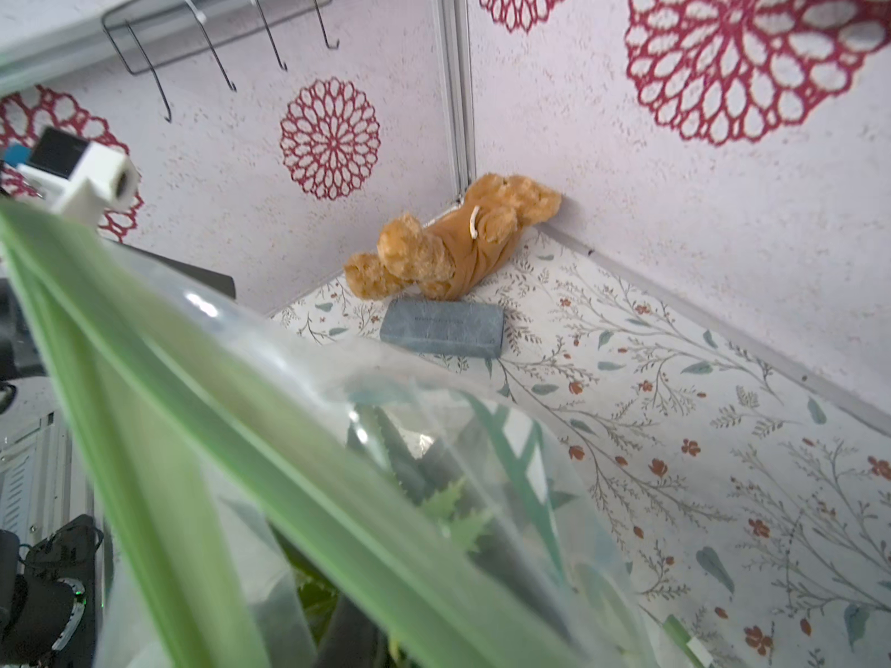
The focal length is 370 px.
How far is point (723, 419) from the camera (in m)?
0.39
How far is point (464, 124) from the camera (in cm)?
69.7
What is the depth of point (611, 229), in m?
0.56
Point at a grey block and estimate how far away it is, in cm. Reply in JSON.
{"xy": [440, 328], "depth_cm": 49.5}
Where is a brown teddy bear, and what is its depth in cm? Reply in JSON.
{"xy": [443, 256], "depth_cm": 46.7}
